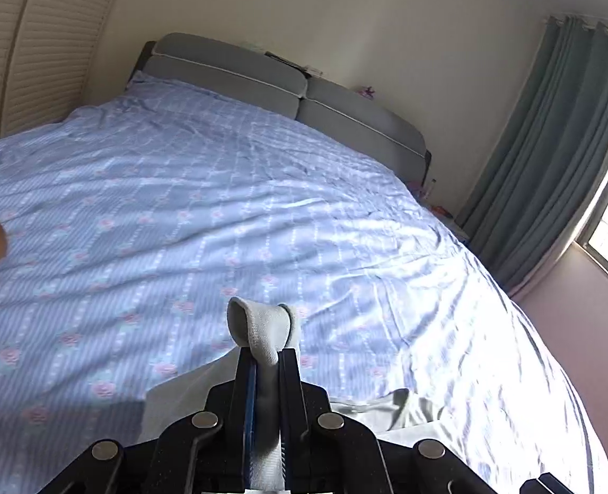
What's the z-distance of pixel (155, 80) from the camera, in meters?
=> About 1.399 meters.
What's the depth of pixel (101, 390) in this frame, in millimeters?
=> Maybe 224 millimeters.
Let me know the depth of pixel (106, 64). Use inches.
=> Approximately 63.6 inches.
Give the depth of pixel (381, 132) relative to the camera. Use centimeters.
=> 189.2 centimeters from the camera.
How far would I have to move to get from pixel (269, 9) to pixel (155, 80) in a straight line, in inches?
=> roughly 34.9 inches
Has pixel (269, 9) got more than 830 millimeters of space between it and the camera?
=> yes
